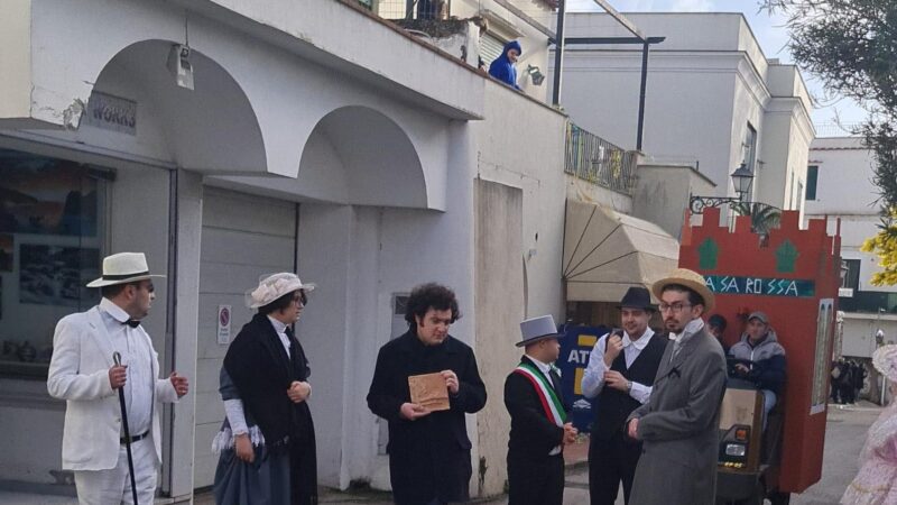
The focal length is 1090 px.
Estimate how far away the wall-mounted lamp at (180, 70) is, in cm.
665.6
